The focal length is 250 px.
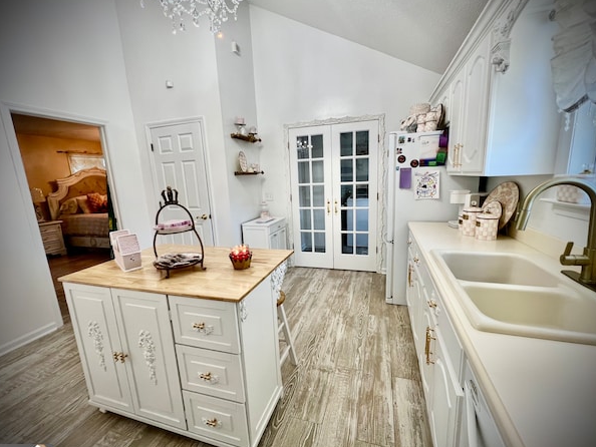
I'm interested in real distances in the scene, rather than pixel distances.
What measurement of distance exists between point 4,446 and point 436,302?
2296 mm

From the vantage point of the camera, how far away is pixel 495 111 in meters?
1.34

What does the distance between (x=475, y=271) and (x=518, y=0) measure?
51.8 inches

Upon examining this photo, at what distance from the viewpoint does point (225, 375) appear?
1.14 meters

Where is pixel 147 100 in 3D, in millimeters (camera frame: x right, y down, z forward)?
(-1885, -1544, 3159)

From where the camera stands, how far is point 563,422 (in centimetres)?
45

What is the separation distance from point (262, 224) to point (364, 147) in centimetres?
171

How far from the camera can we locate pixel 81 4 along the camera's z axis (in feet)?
8.94

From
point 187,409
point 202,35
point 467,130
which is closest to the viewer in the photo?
point 187,409

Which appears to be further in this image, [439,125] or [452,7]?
[439,125]

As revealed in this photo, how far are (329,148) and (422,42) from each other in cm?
148

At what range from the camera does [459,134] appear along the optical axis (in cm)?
181

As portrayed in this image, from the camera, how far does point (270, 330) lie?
4.53ft

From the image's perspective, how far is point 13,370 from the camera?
1.93 meters

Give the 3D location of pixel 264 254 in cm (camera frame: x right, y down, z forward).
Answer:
(-21, 20, 157)

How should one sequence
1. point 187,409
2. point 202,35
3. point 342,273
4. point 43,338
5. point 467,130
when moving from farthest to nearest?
1. point 342,273
2. point 202,35
3. point 43,338
4. point 467,130
5. point 187,409

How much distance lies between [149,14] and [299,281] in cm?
370

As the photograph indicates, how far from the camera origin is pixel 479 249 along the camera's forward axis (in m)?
1.50

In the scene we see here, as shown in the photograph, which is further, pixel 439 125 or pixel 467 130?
pixel 439 125

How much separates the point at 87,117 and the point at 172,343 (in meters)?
2.91

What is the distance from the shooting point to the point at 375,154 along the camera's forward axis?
3254mm

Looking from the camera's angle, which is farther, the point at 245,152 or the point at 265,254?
the point at 245,152

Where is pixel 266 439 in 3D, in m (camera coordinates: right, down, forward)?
(-0.17, 1.17, 1.31)
